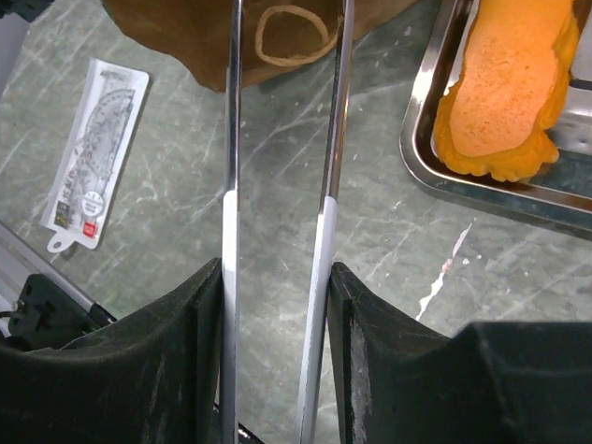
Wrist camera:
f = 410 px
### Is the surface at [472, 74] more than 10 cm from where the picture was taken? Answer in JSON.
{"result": true}

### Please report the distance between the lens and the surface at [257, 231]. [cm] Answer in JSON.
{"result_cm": 32.5}

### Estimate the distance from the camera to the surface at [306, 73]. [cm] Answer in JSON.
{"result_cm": 31.9}

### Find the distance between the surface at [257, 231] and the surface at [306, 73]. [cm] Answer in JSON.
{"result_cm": 13.1}

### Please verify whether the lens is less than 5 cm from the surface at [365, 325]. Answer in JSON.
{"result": false}

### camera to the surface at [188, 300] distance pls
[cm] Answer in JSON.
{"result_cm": 10.2}

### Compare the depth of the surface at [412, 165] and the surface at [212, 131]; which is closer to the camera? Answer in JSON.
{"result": "surface at [412, 165]"}

